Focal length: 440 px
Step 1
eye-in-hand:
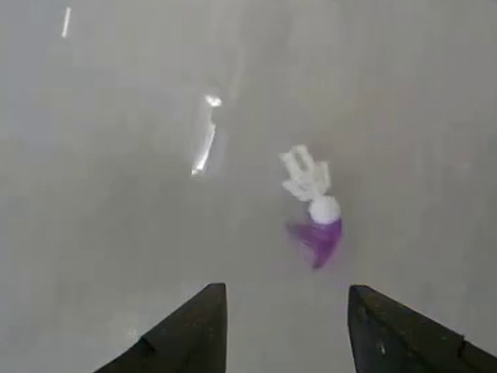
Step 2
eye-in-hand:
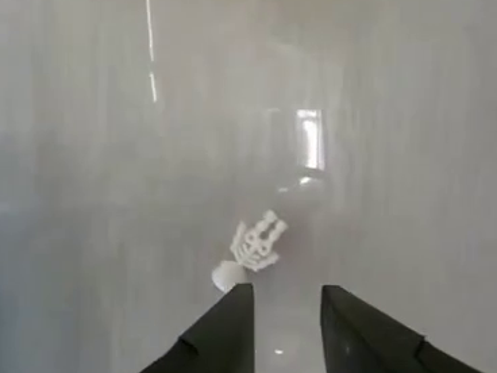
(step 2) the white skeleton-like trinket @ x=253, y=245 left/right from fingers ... Left by 9 millimeters
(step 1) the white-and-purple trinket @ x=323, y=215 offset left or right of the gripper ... Right by 21 millimeters
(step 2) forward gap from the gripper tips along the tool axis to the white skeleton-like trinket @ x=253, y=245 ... 64 millimeters
